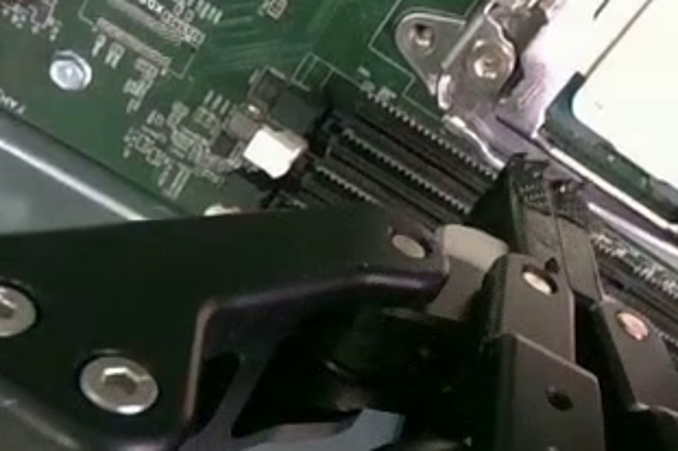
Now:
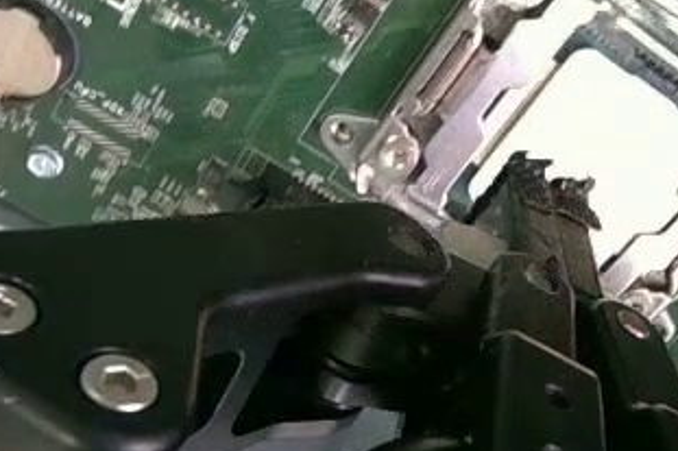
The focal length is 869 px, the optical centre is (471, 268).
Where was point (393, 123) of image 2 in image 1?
[485, 23]
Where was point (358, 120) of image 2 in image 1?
[441, 21]
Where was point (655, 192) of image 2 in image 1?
out of view
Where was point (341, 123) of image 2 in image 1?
[420, 24]
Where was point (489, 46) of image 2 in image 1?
out of view
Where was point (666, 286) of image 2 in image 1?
out of view
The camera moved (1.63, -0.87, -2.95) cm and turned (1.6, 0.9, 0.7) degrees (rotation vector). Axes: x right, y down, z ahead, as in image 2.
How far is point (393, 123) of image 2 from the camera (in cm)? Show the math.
Same point in image 1: (485, 23)
Lens distortion: small
Without the rotation = (485, 23) rotated by (-1.6, -0.9, -0.7) degrees = (468, 49)
Disparity in x = 468 − 393 = 75 px
Pixels from centre = 468 − 471 = -3 px
Depth = (focal length × move right − pixels from centre × move ahead) ÷ disparity = (869 × 1.63 − (-3) × (-2.95)) ÷ 75 = (1416.47 − 8.85) ÷ 75 = 1407.62 ÷ 75 = 18.8 cm
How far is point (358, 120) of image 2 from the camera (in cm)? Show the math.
Same point in image 1: (441, 21)
Lens distortion: small
Without the rotation = (441, 21) rotated by (-1.6, -0.9, -0.7) degrees = (425, 47)
Disparity in y = 47 − 120 = -73 px
Pixels from centre = 47 − 268 = -221 px
Depth = (focal length × move down − pixels from centre × move ahead) ÷ disparity = (869 × (-0.87) − (-221) × (-2.95)) ÷ (-73) = (-756.03 − 651.95) ÷ (-73) = -1407.98 ÷ (-73) = 19.3 cm
